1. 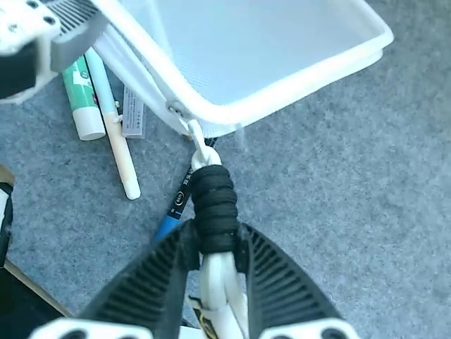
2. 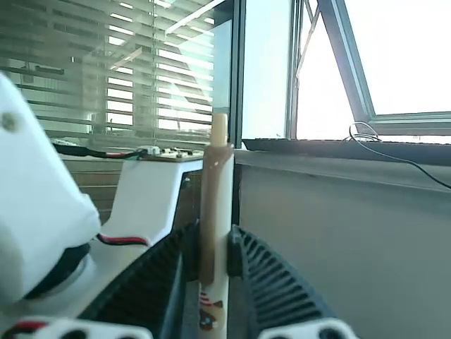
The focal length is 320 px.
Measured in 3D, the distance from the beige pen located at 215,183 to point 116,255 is 1.9 inches.
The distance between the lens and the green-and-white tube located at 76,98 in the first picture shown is 9.5 inches.
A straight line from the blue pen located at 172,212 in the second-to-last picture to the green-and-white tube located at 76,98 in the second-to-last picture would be 4.4 inches long.
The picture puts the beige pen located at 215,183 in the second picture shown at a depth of 4.7 inches.
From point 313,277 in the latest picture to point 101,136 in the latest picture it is 17.7 inches.
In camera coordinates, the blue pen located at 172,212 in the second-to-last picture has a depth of 9.9 inches.
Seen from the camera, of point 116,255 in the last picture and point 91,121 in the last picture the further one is point 91,121 in the last picture.
